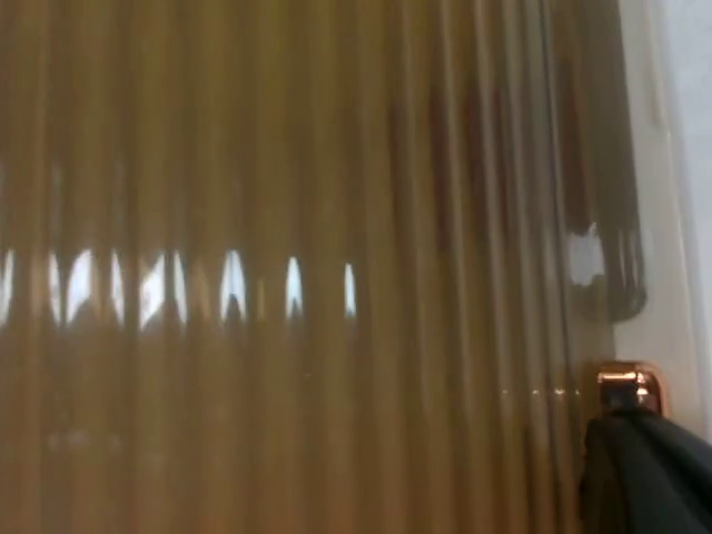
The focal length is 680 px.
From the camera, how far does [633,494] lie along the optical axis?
0.091 m

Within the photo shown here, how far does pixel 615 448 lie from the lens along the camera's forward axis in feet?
0.341

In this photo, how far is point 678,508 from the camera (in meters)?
0.087
